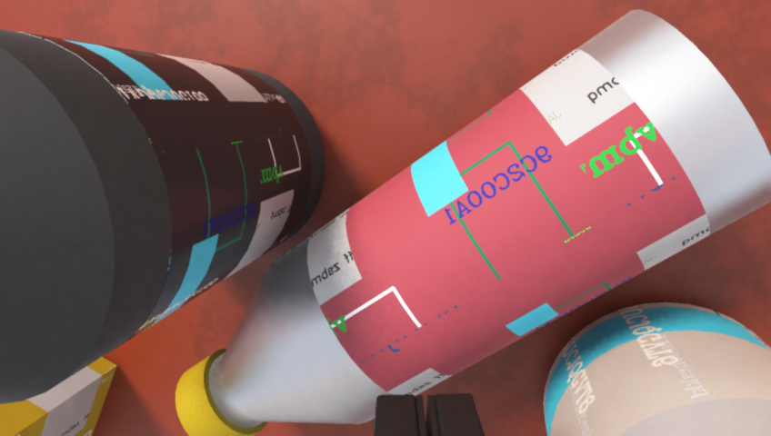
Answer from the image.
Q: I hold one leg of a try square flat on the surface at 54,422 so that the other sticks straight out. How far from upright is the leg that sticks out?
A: about 90°
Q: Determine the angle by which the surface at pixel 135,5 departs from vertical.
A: about 90°
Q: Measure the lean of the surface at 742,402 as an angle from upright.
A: about 0°
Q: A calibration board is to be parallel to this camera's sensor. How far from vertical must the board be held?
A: about 73°
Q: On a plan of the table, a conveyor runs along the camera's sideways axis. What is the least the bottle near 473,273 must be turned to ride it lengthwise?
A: about 36°
